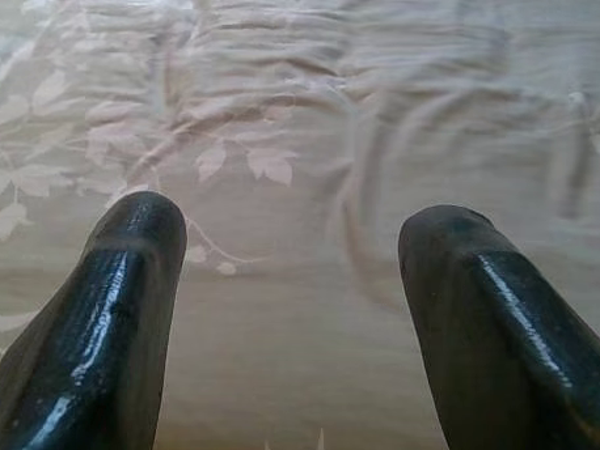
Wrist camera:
Distance of the spot at pixel 256,140 from the lens? Use a full sentence. -> Looking through the camera, the spot at pixel 256,140 is about 37.2 cm away.
The spot at pixel 237,429 and the spot at pixel 256,140: distance? Use a full sentence. -> The spot at pixel 237,429 and the spot at pixel 256,140 are 19.7 cm apart.
Tell me the distance between the camera and the spot at pixel 237,429. Use a full sentence. -> Measured from the camera, the spot at pixel 237,429 is 25.9 cm away.
Is the spot at pixel 599,264 out past 70 cm from the camera? -> no
Find the distance between the spot at pixel 290,240 and the camera. Use a full sentence. -> The distance between the lens and the spot at pixel 290,240 is 32.1 cm.
Which one is less deep in the scene, the spot at pixel 425,335 or the spot at pixel 482,264? Use a full sentence. -> The spot at pixel 425,335 and the spot at pixel 482,264 differ in depth, and the closer of them is the spot at pixel 482,264.
